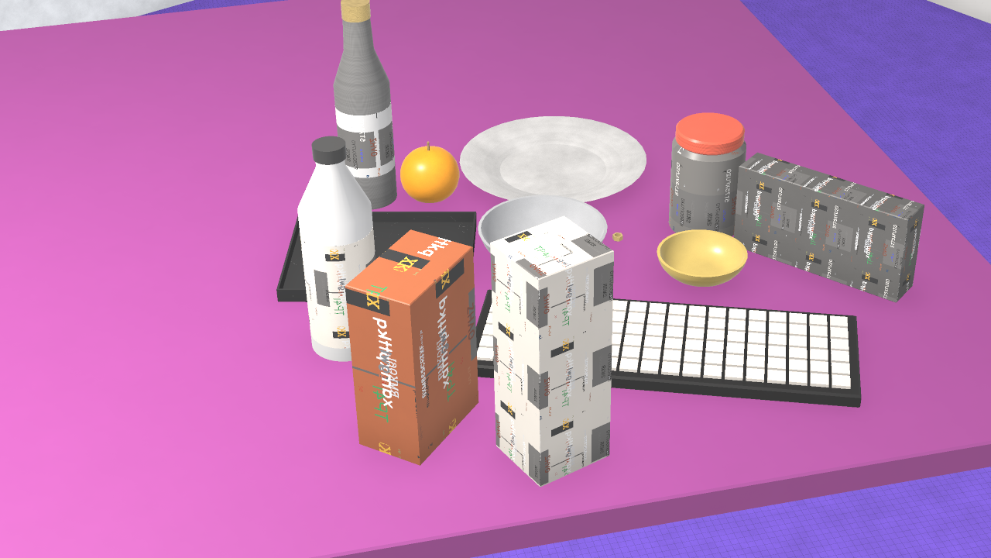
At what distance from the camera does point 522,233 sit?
1221 mm

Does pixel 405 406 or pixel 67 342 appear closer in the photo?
pixel 405 406

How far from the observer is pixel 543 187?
66.81 inches

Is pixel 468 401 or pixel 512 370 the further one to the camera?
pixel 468 401

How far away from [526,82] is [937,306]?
655 millimetres

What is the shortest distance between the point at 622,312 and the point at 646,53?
2.088 ft

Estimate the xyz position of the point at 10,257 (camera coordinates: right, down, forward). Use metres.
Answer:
(-0.511, -0.022, 1.606)

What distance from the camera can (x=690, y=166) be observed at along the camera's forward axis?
5.085 feet

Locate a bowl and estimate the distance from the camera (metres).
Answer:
(701,257), 1.565 metres

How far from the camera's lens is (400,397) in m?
1.27

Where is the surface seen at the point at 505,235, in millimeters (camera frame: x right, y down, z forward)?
(10, -46, 1593)

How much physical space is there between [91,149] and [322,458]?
66.8cm

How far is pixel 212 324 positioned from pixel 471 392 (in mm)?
295

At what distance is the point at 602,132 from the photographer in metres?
1.78

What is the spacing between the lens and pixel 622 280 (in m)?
1.54

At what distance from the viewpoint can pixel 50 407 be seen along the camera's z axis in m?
1.39

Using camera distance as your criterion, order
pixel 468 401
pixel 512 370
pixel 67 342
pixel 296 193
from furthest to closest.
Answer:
pixel 296 193 > pixel 67 342 > pixel 468 401 > pixel 512 370

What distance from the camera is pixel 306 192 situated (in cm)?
136.5
